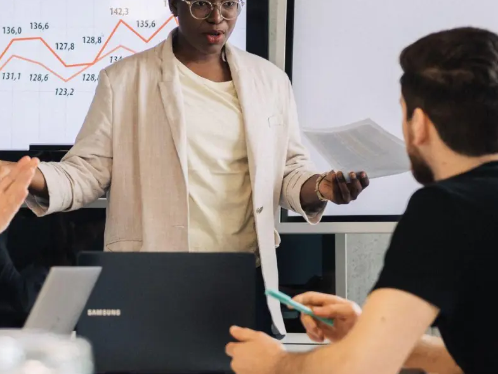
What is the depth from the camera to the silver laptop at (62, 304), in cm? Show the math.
Opposite edges: (23, 328), (101, 267)
Physical size across the view ≈ 14.9 cm
Size in the image = √((101 - 23)² + (328 - 267)²) = 99 px
Focal length ≈ 950 px
Depth = focal length × physical size / size in the image = 950 × 14.9 / 99 = 143.0 cm
